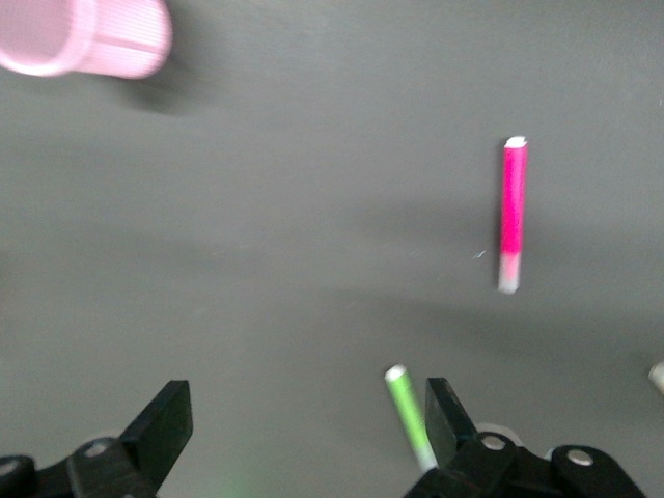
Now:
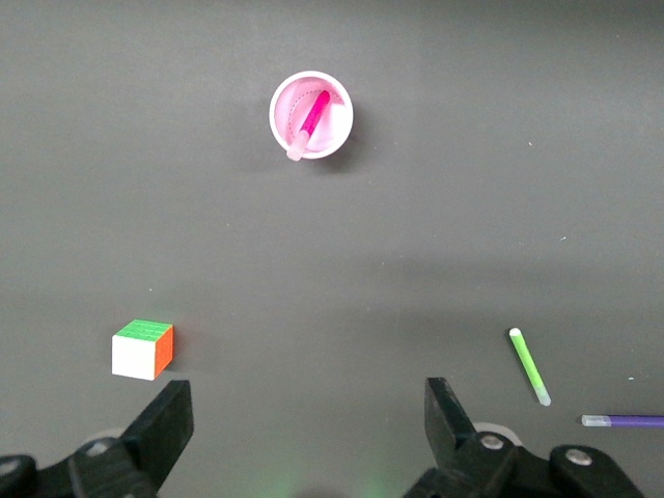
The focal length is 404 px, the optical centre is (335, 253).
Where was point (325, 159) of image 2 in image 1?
[130, 85]
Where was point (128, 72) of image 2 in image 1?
out of view
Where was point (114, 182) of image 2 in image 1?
out of view
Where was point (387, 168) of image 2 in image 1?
[224, 111]
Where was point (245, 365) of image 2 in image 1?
[53, 354]
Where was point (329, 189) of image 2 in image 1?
[142, 133]
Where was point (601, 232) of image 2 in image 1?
[538, 250]
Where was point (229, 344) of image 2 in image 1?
[31, 326]
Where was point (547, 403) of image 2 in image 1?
[434, 462]
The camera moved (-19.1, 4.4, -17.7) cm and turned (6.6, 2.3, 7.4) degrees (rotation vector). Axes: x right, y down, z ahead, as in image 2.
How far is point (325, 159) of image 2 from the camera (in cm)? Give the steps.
Match in image 1: (130, 85)
Lens distortion: small
Without the rotation = (130, 85) rotated by (-6.6, -2.3, -7.4) degrees = (100, 162)
Parallax in x = 100 − 325 = -225 px
Pixels from centre = 100 − 335 = -235 px
Depth = (focal length × move right − pixels from centre × move ahead) ÷ parallax = (404 × (-19.1) − (-235) × (-17.7)) ÷ (-225) = (-7716.4 − 4159.5) ÷ (-225) = -11875.9 ÷ (-225) = 52.8 cm
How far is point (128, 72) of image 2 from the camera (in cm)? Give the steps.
Match in image 1: out of view, so can't triangulate
Depth by eye ≈ 51.8 cm
